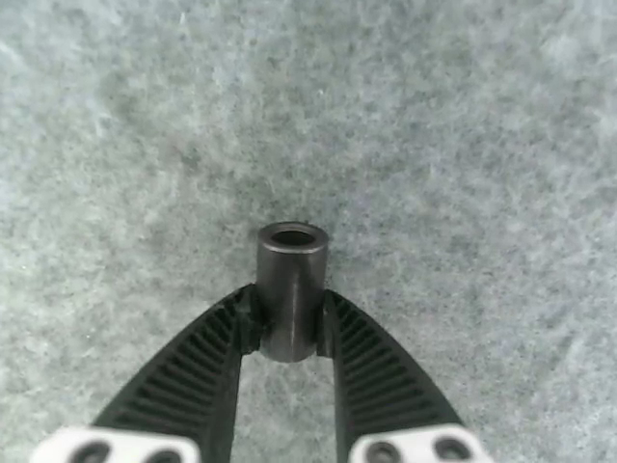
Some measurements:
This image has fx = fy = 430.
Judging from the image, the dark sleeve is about 41 mm long.
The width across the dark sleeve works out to 17 mm.
